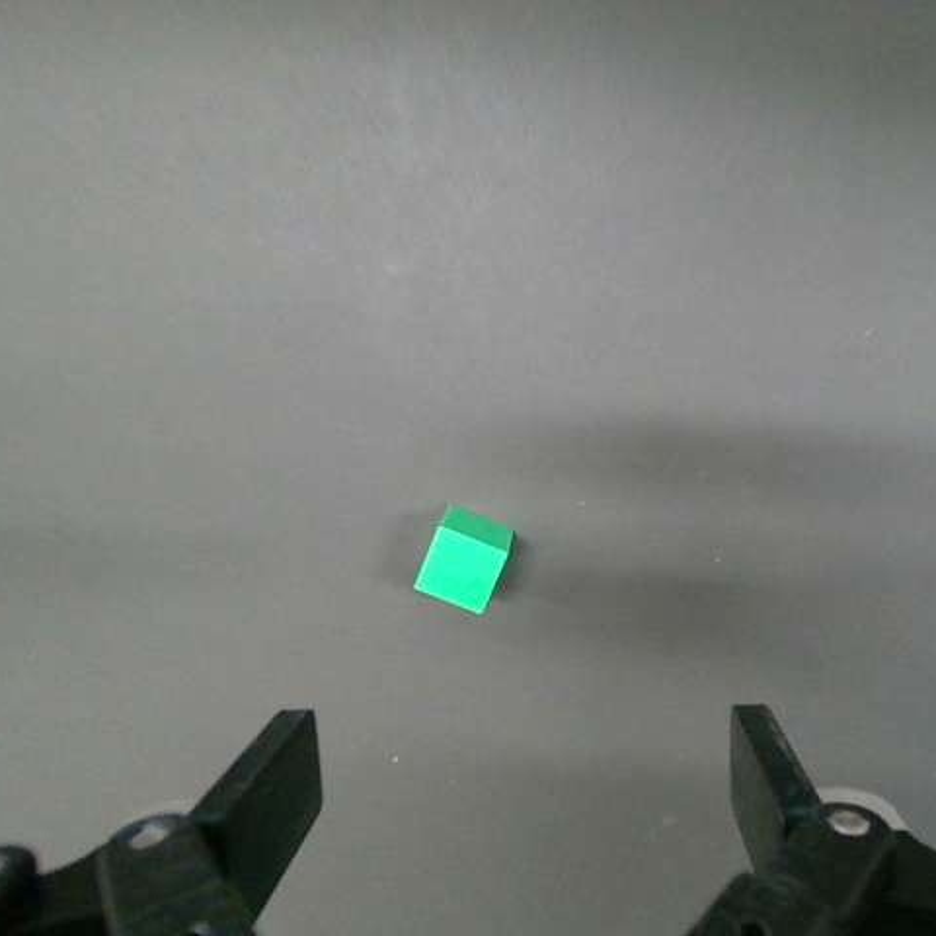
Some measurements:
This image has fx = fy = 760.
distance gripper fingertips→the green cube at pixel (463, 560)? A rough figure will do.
about 0.20m
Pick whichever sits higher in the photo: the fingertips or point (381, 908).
the fingertips
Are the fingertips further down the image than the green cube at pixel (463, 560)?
yes
